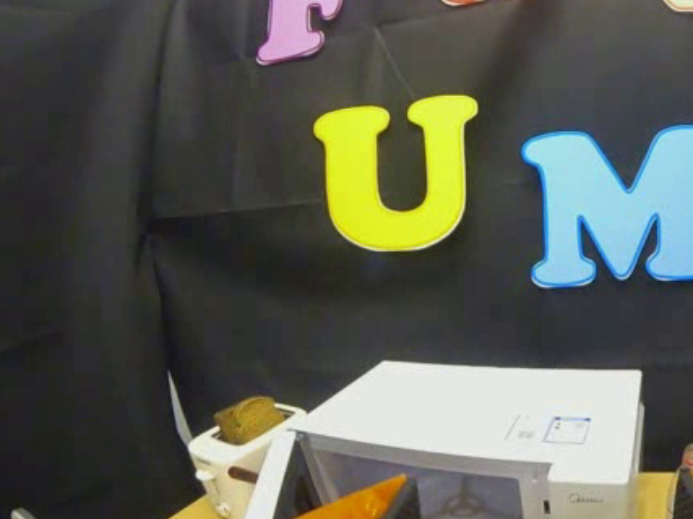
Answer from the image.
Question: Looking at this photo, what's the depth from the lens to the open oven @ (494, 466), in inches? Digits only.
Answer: 18.8

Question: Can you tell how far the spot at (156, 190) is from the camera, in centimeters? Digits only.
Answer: 114.2

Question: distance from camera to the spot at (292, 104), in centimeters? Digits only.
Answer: 105.0

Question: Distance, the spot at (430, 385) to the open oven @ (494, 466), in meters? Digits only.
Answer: 0.230

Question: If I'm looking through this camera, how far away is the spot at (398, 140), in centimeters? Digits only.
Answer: 94.8

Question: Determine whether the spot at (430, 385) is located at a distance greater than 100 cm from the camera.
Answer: no

